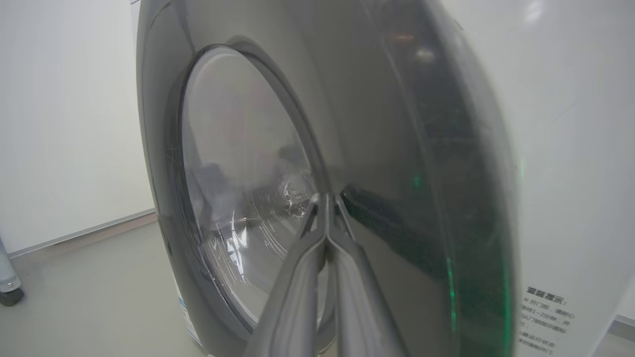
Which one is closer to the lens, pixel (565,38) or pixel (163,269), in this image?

pixel (565,38)

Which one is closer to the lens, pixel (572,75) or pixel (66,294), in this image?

pixel (572,75)

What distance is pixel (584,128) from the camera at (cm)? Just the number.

10.5

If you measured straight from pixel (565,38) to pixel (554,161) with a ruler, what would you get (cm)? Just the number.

5.6

